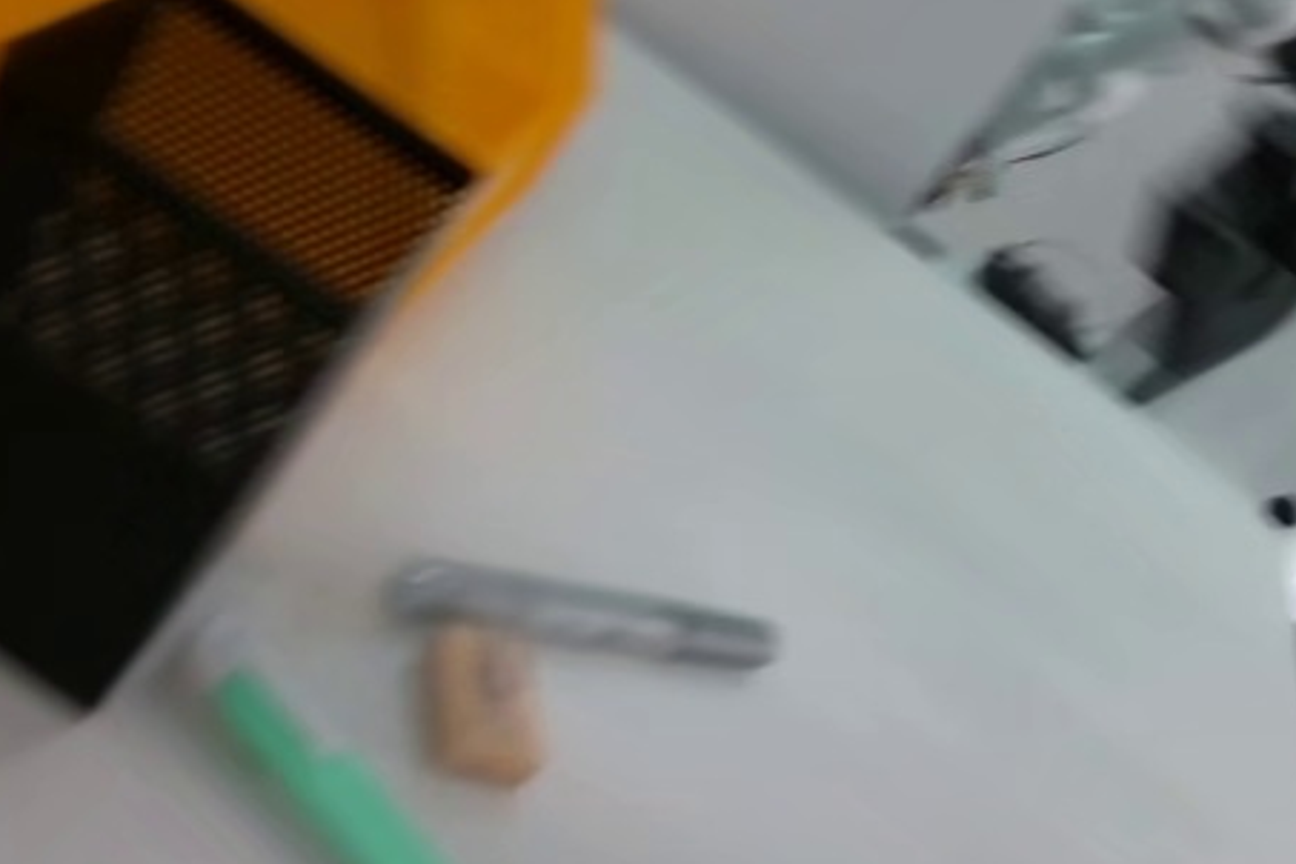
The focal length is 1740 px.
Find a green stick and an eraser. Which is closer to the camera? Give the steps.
Green stick: at (318, 805), depth ≈ 33.1 cm
Eraser: at (482, 699), depth ≈ 37.4 cm
Compare the depths: 33.1 < 37.4
Closer to the camera: green stick
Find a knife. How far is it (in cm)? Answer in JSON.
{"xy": [576, 610], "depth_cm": 41.6}
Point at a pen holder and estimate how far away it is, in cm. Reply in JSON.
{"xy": [138, 350], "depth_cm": 29.1}
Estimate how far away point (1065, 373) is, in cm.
76.2
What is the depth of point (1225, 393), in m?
2.016
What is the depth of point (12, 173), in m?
0.282
